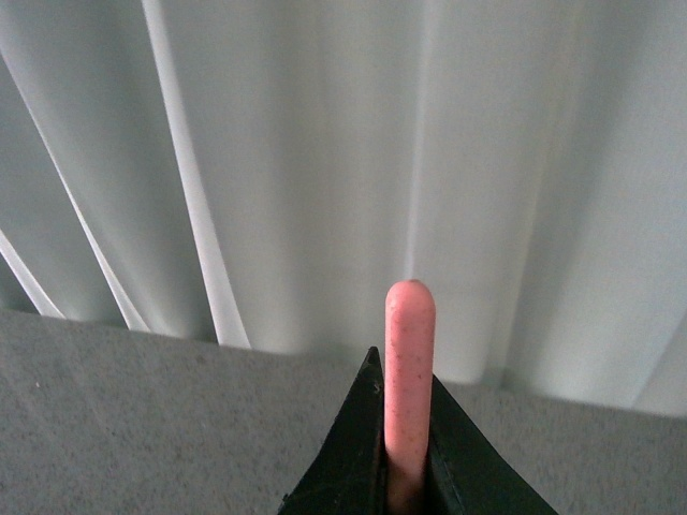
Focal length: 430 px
How far off is the spot at pixel (212, 160) from whoever took this picture? 32.9 cm
Kindly provide the distance between the spot at pixel (442, 459) and the chopstick at pixel (408, 354). 1.6 cm
Which has more distance from the camera: the chopstick at pixel (408, 354) or the spot at pixel (159, 237)? The spot at pixel (159, 237)
Between the spot at pixel (609, 409) and the spot at pixel (46, 87), how far is it? 54.0 cm
What's the depth of the spot at pixel (609, 409) in this frame? 38.0 cm
